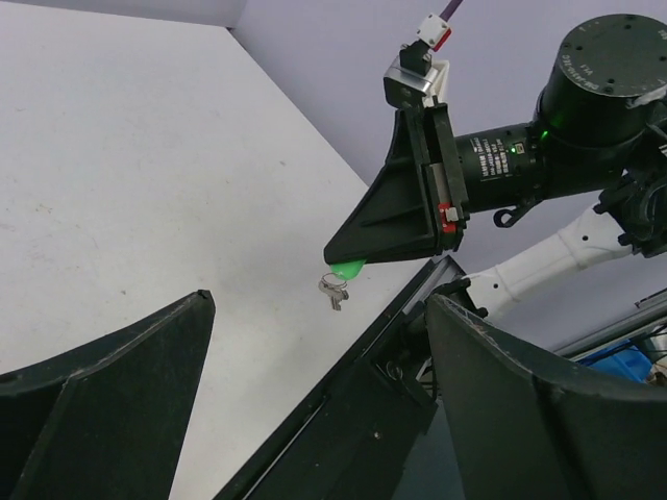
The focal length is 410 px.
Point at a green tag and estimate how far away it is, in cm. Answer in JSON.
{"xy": [346, 271], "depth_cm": 29.0}
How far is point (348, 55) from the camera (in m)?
0.82
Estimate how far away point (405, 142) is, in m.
0.29
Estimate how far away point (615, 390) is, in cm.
6.4
